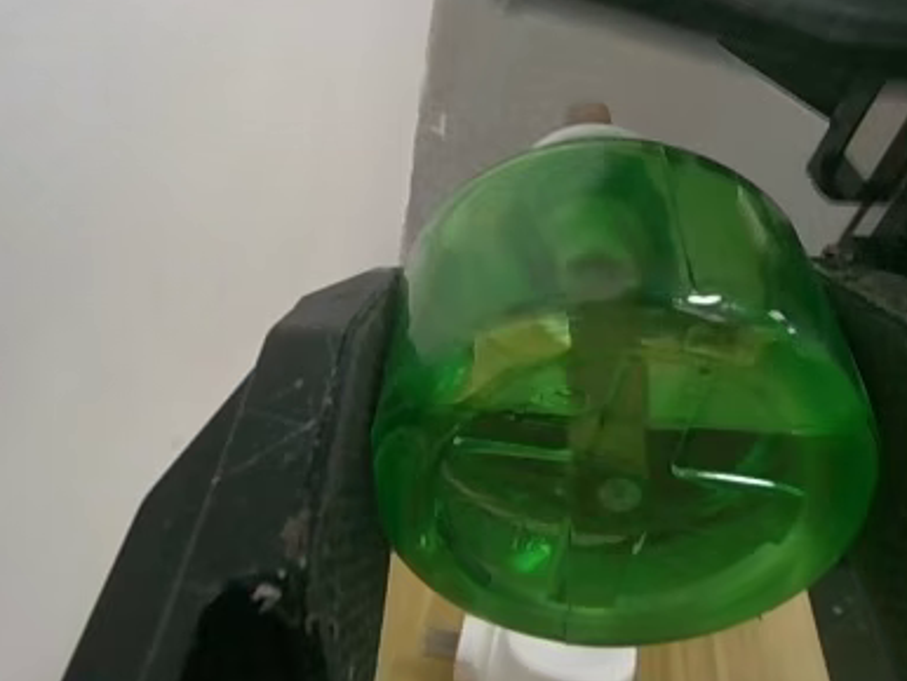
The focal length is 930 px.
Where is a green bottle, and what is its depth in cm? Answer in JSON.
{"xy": [626, 456], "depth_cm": 7.7}
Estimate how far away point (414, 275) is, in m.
0.09
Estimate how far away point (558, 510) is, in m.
0.08
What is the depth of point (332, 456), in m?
0.07
